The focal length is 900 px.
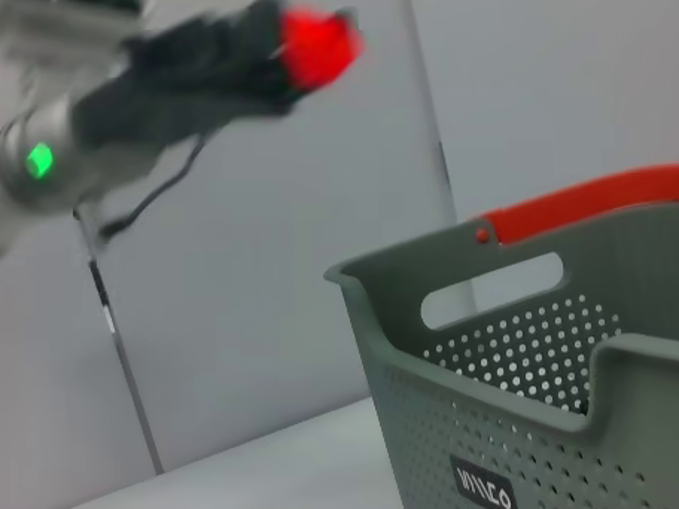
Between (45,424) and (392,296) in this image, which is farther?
(45,424)

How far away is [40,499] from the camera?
2.753 ft

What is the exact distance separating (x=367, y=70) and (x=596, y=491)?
24.91 inches

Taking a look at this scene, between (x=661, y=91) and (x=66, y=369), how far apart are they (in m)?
0.56

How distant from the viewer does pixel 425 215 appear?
946mm

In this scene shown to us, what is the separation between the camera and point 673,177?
2.024 ft

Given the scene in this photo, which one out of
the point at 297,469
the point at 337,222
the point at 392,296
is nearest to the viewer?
the point at 392,296

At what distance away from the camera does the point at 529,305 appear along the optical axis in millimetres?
635

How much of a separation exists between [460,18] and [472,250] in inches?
12.56

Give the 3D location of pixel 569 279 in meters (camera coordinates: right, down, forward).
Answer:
(0.162, 0.018, 0.641)

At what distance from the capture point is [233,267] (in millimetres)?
880

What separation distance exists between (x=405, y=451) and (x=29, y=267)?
0.45 meters

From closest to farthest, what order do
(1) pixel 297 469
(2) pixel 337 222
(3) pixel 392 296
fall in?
1. (3) pixel 392 296
2. (1) pixel 297 469
3. (2) pixel 337 222

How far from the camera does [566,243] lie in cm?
63.5

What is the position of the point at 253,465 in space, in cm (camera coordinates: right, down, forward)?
(-8.0, 19.6, 82.9)

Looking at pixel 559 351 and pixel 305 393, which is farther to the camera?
pixel 305 393

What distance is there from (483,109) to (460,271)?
11.41 inches

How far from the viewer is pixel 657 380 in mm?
289

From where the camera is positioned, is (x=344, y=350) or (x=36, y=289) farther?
(x=344, y=350)

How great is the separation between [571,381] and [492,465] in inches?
9.76

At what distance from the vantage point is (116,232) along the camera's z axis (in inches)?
33.06

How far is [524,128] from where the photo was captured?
0.81 metres

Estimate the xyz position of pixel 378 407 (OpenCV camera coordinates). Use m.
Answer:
(0.024, 0.093, 0.545)
